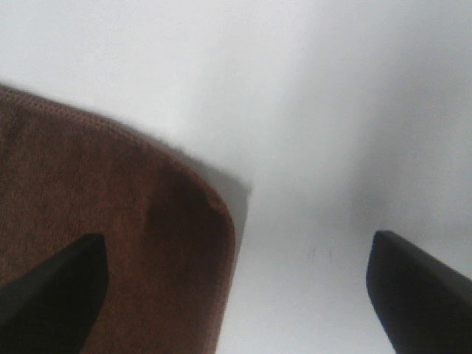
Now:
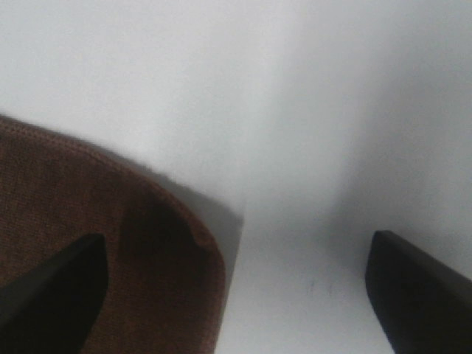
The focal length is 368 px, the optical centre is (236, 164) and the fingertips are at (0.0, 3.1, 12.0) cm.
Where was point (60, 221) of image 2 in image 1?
[84, 192]
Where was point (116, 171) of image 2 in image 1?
[136, 145]
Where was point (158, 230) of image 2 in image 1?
[175, 198]
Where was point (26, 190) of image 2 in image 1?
[53, 163]
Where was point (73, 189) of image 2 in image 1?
[96, 161]
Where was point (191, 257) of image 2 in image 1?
[205, 222]
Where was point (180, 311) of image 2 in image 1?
[193, 275]
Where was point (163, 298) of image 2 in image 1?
[178, 262]
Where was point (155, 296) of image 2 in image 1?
[171, 260]
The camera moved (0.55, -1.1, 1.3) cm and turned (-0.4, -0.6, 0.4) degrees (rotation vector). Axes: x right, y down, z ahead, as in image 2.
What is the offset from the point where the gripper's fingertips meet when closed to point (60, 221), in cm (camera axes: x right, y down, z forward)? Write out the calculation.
Same point in image 1: (84, 192)
Lens distortion: small
Without the rotation = (84, 192) rotated by (0.4, 0.6, -0.4) degrees = (89, 190)
Disparity in y = 190 − 221 = -31 px
Pixels from centre = 190 − 164 = 26 px
Depth = (focal length × move down − pixels from centre × move ahead) ÷ disparity = (368 × (-1.1) − 26 × 1.3) ÷ (-31) = (-404.8 − 33.8) ÷ (-31) = -438.6 ÷ (-31) = 14.1 cm
Right of the camera = (x − centre x) × depth ÷ focal length = (60 − 236) × 14.1 ÷ 368 = -6.7 cm
Down from the camera = (y − centre y) × depth ÷ focal length = (221 − 164) × 14.1 ÷ 368 = 2.2 cm
Offset = (right, down, depth) − fingertips = (-6.7, 2.2, 14.1) − (0.0, 3.1, 12.0) = (-6.7, -0.9, 2.1) cm
Between the fingers? no
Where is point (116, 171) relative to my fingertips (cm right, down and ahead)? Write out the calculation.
Same point in image 1: (136, 145)
Lens distortion: small
Without the rotation = (136, 145) rotated by (0.4, 0.6, -0.4) degrees = (140, 143)
Disparity in y = 143 − 171 = -28 px
Pixels from centre = 143 − 164 = -21 px
Depth = (focal length × move down − pixels from centre × move ahead) ÷ disparity = (368 × (-1.1) − (-21) × 1.3) ÷ (-28) = (-404.8 − (-27.3)) ÷ (-28) = -377.5 ÷ (-28) = 13.5 cm
Right of the camera = (x − centre x) × depth ÷ focal length = (116 − 236) × 13.5 ÷ 368 = -4.4 cm
Down from the camera = (y − centre y) × depth ÷ focal length = (171 − 164) × 13.5 ÷ 368 = 0.3 cm
Offset = (right, down, depth) − fingertips = (-4.4, 0.3, 13.5) − (0.0, 3.1, 12.0) = (-4.4, -2.8, 1.5) cm
Between the fingers? no
